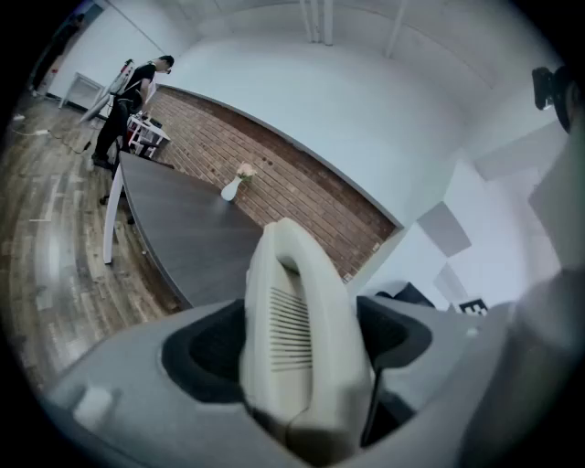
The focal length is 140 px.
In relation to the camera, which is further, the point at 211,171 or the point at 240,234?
the point at 211,171

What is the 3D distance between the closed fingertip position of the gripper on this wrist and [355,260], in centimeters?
93.9

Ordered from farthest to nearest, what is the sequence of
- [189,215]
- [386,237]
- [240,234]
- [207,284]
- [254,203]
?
[254,203] > [386,237] > [240,234] > [189,215] > [207,284]

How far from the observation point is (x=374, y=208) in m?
0.906

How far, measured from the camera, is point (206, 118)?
1.099 m

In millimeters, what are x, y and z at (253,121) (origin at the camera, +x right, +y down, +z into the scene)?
(-386, -1020, 1021)

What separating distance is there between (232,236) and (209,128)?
134.4 cm

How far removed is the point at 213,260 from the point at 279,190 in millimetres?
743

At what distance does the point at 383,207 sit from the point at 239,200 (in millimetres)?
1048

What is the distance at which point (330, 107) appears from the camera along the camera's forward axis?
31.11 inches

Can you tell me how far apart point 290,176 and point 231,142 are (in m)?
0.682

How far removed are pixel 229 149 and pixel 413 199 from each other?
1506 mm

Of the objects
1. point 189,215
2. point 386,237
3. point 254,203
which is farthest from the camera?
point 254,203

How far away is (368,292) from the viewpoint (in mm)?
742

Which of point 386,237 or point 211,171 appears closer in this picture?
point 386,237

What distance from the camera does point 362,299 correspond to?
89 millimetres

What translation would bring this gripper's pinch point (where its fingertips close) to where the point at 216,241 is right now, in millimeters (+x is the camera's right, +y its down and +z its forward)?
(-321, -19, 385)

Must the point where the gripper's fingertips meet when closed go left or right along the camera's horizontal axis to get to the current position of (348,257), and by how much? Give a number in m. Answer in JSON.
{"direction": "right", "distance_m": 0.370}

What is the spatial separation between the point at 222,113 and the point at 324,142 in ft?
3.865

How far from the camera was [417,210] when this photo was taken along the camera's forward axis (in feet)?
2.401

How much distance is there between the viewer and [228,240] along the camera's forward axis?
1.864 ft

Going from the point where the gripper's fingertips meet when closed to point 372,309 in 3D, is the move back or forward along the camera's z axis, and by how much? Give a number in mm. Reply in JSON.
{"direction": "back", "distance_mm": 37}

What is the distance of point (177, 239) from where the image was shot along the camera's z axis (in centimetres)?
35.1

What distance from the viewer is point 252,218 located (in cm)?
104.5

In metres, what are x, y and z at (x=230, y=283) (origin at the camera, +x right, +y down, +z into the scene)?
(-0.197, 0.154, 0.378)

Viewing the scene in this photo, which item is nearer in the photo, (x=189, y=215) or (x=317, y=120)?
(x=189, y=215)

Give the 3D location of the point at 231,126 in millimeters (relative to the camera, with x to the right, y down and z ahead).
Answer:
(-617, -1021, 1055)
